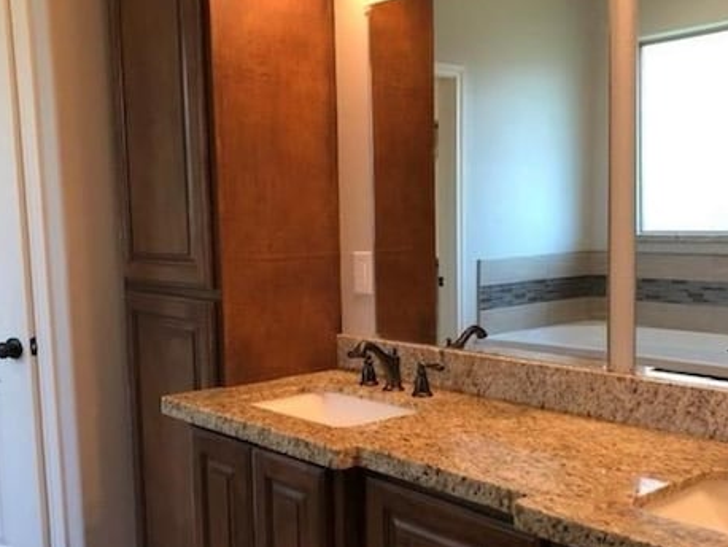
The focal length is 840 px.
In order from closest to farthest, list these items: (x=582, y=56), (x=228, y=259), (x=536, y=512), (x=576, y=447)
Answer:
1. (x=536, y=512)
2. (x=576, y=447)
3. (x=582, y=56)
4. (x=228, y=259)

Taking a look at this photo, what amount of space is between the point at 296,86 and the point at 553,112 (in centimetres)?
83

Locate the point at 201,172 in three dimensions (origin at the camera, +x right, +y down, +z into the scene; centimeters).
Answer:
(-46, -28, 238)

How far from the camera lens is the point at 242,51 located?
241cm

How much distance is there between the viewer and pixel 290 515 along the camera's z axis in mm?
1862

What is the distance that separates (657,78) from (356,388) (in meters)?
1.12

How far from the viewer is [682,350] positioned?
182 centimetres

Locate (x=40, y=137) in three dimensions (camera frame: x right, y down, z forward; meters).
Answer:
(-1.01, -0.42, 2.69)

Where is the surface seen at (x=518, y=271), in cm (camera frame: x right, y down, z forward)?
(41, -1, 220)

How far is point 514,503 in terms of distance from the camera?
4.51ft

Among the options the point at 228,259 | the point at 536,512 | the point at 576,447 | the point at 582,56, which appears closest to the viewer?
the point at 536,512

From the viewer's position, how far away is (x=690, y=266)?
1.84 m

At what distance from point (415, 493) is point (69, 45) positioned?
187 cm

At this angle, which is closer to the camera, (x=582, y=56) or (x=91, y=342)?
(x=582, y=56)

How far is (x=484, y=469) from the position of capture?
1520 millimetres

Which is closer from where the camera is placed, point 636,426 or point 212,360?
point 636,426

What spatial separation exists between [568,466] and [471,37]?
1.26m

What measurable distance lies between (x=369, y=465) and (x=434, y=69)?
121cm

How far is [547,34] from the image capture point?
2117mm

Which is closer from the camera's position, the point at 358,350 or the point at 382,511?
the point at 382,511

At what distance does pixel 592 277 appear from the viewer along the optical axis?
200cm

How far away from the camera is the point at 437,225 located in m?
2.40

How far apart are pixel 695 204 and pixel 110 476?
204 centimetres
